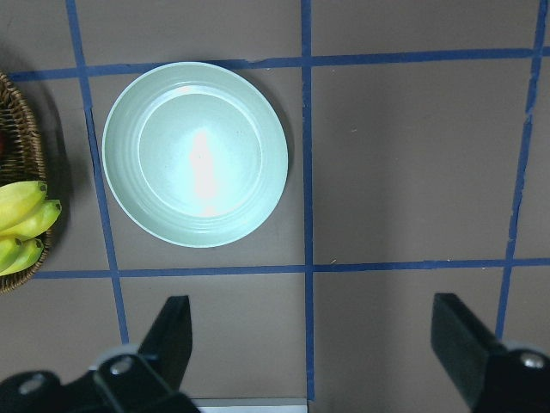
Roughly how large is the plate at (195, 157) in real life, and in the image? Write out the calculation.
Actual size ≈ 19.6 cm
Edge pixels: (102, 154), (287, 154)
Size in pixels = 287 − 102 = 185 px
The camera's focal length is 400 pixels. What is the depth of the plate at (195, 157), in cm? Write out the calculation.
Distance = focal length × actual size ÷ size in pixels = 400 × 19.6 ÷ 185 = 42.4 cm
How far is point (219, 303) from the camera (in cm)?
50.0
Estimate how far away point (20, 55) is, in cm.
42.4
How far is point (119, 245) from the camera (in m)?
0.481
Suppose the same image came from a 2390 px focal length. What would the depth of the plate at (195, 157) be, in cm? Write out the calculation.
Distance = focal length × actual size ÷ size in pixels = 2390 × 19.6 ÷ 185 = 253.2 cm
